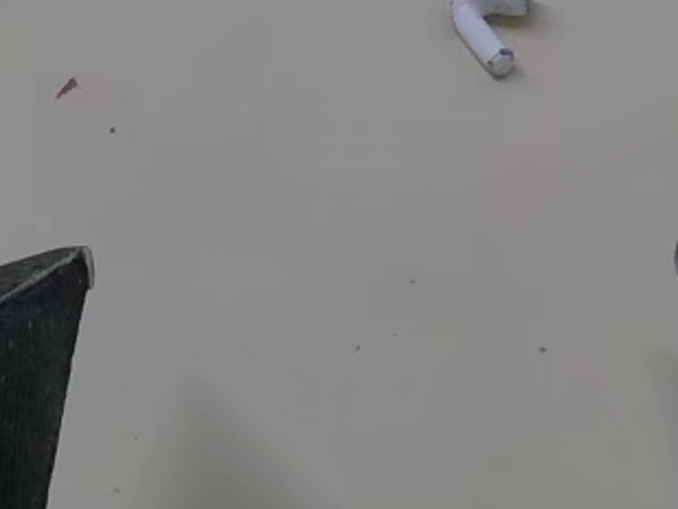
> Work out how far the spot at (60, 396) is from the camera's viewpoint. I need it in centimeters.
9.2 cm
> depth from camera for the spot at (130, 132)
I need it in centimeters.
18.8 cm
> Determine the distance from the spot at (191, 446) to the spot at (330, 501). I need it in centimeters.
2.3 cm
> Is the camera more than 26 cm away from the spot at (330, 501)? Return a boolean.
False
